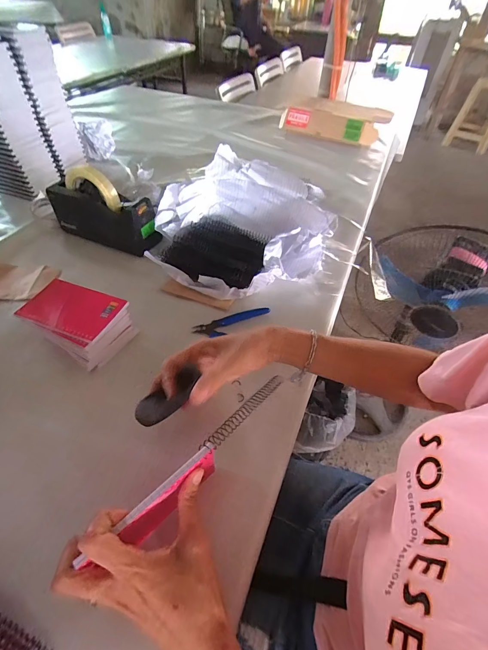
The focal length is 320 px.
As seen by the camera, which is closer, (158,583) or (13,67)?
(158,583)

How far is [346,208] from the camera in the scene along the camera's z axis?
2.493 feet

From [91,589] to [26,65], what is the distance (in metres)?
0.829

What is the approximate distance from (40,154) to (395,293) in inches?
32.91

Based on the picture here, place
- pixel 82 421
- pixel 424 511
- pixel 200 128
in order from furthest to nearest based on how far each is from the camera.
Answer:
pixel 200 128
pixel 82 421
pixel 424 511

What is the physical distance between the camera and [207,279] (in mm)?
505

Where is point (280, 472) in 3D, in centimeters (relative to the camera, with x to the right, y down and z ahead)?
(4.3, 17.2, 37.0)

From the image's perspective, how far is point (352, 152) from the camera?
94.4cm

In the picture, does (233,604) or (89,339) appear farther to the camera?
(89,339)

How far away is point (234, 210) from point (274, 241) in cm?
13.2

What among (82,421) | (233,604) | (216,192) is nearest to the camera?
(233,604)

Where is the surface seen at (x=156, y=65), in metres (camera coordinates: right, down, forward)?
(-0.627, -1.849, 2.261)

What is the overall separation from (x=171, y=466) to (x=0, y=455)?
0.198 m

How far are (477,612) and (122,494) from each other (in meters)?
0.309

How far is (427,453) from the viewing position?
0.851 feet

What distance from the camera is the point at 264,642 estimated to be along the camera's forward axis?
0.403 m

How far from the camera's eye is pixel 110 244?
61.2 centimetres

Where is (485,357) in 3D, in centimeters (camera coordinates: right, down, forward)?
(22.0, 3.0, 28.9)

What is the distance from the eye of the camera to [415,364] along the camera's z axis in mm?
377

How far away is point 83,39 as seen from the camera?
2.085m

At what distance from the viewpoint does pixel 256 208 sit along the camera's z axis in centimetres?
61.8

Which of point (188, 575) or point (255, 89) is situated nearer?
point (188, 575)

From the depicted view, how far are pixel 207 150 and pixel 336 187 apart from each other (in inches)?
14.79
